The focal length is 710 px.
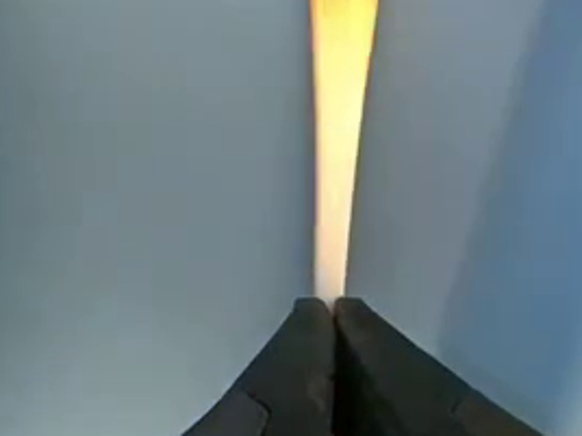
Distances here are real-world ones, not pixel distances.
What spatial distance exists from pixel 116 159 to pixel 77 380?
1.47 inches

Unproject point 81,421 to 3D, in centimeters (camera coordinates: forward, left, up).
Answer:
(11.6, 3.5, -3.4)

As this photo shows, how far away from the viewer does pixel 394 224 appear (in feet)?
0.381

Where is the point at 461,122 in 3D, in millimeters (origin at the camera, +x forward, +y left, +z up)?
(112, -27, 15)

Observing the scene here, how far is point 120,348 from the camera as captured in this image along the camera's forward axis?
0.368ft

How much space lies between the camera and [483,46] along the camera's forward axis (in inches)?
4.30

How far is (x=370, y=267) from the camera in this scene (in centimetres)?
11.7

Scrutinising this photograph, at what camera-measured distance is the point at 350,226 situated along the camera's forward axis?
0.379 feet

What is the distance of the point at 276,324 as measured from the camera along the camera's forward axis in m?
0.115

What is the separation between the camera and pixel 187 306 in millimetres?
112

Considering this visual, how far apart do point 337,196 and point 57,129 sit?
0.144 ft

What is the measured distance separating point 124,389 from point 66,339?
1.3cm

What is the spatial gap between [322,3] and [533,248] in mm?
52

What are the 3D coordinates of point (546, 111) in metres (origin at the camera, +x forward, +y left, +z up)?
(0.111, -0.040, 0.017)

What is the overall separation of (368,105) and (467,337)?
42 mm

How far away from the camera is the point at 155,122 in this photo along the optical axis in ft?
0.342

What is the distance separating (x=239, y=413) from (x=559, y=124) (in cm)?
7.2

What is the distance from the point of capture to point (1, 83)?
0.101 m
